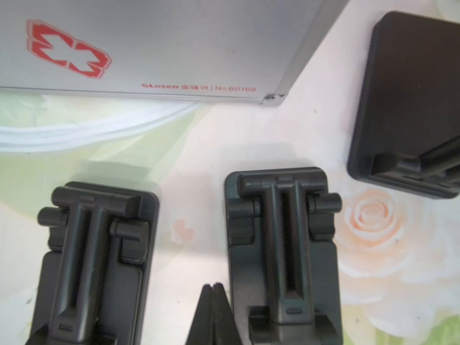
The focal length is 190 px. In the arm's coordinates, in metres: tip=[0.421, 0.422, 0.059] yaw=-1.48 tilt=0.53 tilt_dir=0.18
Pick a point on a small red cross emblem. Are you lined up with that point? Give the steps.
Small red cross emblem: at (51, 43)
Going straight down, the gripper lands at: (216, 258)
Gap right in the image ≈ -0.074 m
Gap up in the image ≈ 0.107 m
Image right, in the arm's axes = (cos(yaw), sin(yaw)) = (cos(-1.48), sin(-1.48)) = (0.091, -0.996)
Image up, in the arm's axes = (-sin(yaw), cos(yaw)) = (0.996, 0.091)
Move = gap right × image right + gap up × image up = -0.074 × (0.091, -0.996) + 0.107 × (0.996, 0.091) = (0.100, 0.083) m
New position = tip + move = (0.421, 0.422) + (0.100, 0.083) = (0.521, 0.505) m
Length of the move = √(0.100² + 0.083²) = 0.130 m
Lined up (within 0.02 m)? 0.130 ≥ 0.02, so no
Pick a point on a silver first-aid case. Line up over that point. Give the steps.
Silver first-aid case: at (208, 51)
Going straight down, the gripper lands at: (216, 258)
Gap right in the image ≈ -0.003 m
Gap up in the image ≈ 0.105 m
Image right, in the arm's axes = (cos(yaw), sin(yaw)) = (cos(-1.48), sin(-1.48)) = (0.091, -0.996)
Image up, in the arm's axes = (-sin(yaw), cos(yaw)) = (0.996, 0.091)
Move = gap right × image right + gap up × image up = -0.003 × (0.091, -0.996) + 0.105 × (0.996, 0.091) = (0.104, 0.013) m
New position = tip + move = (0.421, 0.422) + (0.104, 0.013) = (0.525, 0.435) m
Length of the move = √(0.104² + 0.013²) = 0.105 m
Lined up before moving (within 0.02 m)? 0.105 ≥ 0.02, so no
